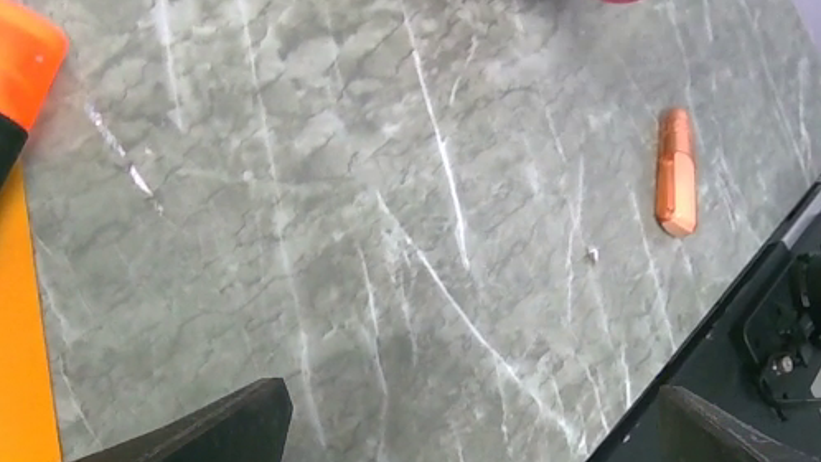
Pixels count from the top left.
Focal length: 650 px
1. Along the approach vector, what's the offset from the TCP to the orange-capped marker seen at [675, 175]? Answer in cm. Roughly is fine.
Looks like 22 cm.
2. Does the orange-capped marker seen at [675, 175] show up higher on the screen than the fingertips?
Yes.
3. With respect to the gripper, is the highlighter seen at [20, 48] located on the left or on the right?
Left!
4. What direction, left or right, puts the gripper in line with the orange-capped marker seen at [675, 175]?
Right, judging by the image.
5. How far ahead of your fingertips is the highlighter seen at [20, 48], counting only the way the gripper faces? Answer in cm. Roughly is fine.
The highlighter seen at [20, 48] is 9 cm ahead.
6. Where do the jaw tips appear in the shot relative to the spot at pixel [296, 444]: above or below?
In the shot, the jaw tips are above the spot at pixel [296, 444].
